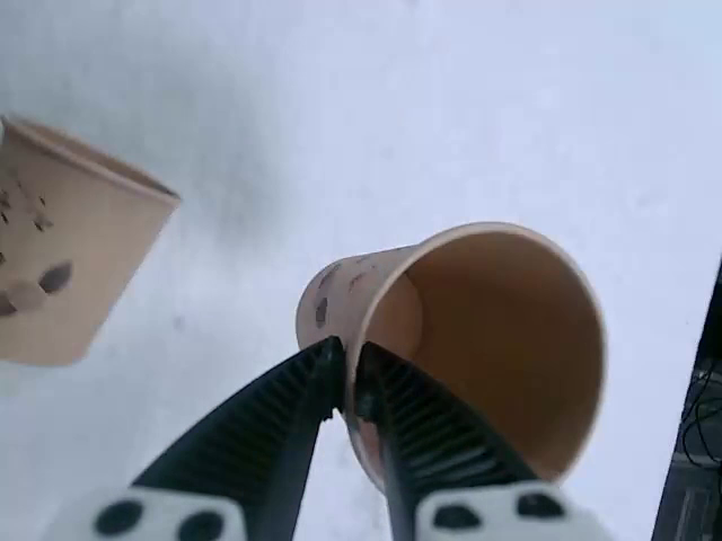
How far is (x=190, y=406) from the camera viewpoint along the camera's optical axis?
11.56 inches

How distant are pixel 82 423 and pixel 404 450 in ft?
0.799

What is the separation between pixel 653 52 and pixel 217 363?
14.59 inches

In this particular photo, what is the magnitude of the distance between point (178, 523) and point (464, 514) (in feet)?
0.136

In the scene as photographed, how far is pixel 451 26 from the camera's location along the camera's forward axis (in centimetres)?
31.3

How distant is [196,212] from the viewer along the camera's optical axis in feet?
0.914

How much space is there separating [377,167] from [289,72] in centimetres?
7.4

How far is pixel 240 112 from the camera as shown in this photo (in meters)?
0.278

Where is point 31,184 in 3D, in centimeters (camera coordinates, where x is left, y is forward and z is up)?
(11.8, 18.8, 2.9)

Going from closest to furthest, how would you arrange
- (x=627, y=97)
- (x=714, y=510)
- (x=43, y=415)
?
(x=43, y=415), (x=627, y=97), (x=714, y=510)

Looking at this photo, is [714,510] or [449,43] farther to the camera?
[714,510]

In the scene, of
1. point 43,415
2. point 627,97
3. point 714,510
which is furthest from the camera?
point 714,510

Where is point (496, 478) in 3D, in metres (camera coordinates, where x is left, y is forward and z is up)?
(-0.024, 0.085, -0.036)

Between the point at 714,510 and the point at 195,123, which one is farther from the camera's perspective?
the point at 714,510

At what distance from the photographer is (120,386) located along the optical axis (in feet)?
0.913

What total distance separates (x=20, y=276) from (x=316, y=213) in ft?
0.499

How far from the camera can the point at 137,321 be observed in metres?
0.277

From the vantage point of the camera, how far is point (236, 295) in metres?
0.293

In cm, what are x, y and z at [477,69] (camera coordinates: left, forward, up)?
(-7.7, 32.4, 12.2)

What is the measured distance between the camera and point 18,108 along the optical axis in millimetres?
244

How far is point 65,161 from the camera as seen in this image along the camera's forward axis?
0.611ft

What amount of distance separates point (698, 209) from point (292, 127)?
338mm
